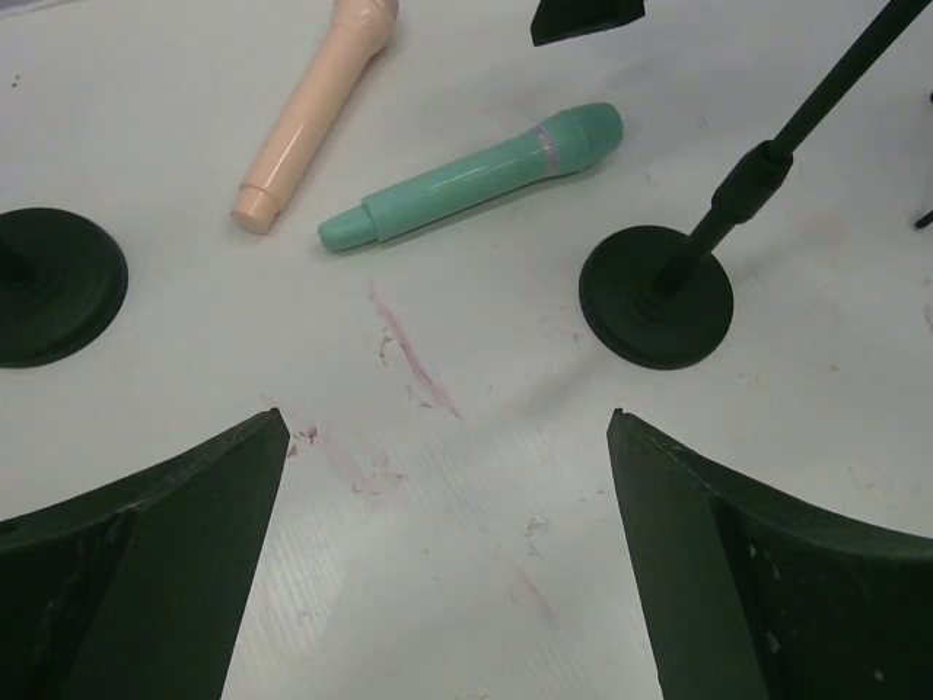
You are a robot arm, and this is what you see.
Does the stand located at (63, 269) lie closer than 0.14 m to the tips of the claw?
no
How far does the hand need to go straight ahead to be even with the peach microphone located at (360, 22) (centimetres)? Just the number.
38.9
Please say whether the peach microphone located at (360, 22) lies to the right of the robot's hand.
no
